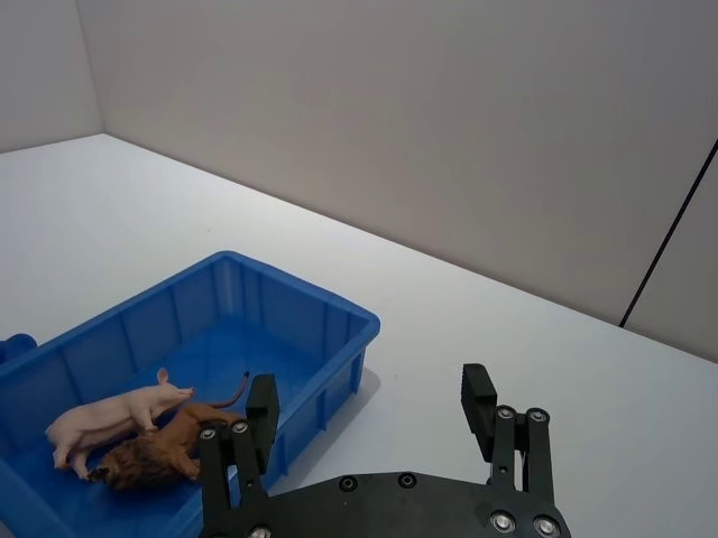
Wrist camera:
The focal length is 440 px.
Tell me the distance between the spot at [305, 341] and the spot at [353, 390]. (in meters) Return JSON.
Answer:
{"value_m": 0.066}
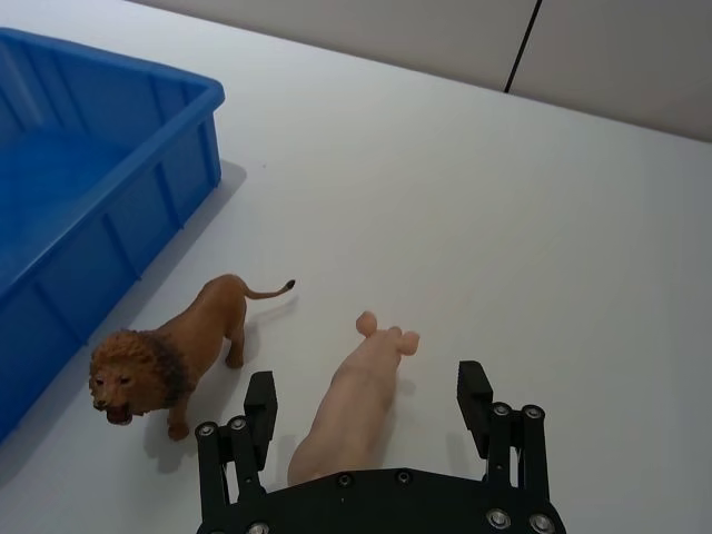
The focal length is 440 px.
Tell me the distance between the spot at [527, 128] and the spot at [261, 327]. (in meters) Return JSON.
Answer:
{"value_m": 0.313}
